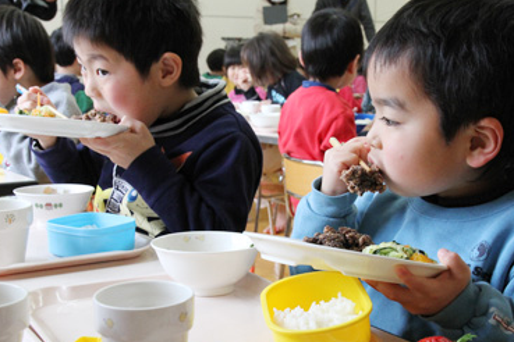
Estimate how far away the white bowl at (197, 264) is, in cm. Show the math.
Edges: (155, 253), (257, 253)
Real size: about 15.1 cm
Apparent size = 257 - 155 = 102 px
Focal length: about 660 px
Distance from the camera = focal length * real size / apparent size = 660 * 15.1 / 102 = 97.7 cm
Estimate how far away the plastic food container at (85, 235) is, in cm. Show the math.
Edges: (47, 238), (135, 228)
Real size: about 16.1 cm
Apparent size = sqrt((135 - 47)^2 + (238 - 228)^2) = 89 px
Distance from the camera = focal length * real size / apparent size = 660 * 16.1 / 89 = 119.4 cm
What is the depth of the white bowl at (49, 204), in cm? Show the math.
Edges: (17, 197), (93, 187)
Real size: about 16.4 cm
Apparent size = sqrt((93 - 17)^2 + (197 - 187)^2) = 77 px
Distance from the camera = focal length * real size / apparent size = 660 * 16.4 / 77 = 140.6 cm
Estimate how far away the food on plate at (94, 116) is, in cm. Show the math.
Edges: (76, 116), (119, 122)
Real size: about 10.5 cm
Apparent size = sqrt((119 - 76)^2 + (122 - 116)^2) = 43 px
Distance from the camera = focal length * real size / apparent size = 660 * 10.5 / 43 = 161.2 cm
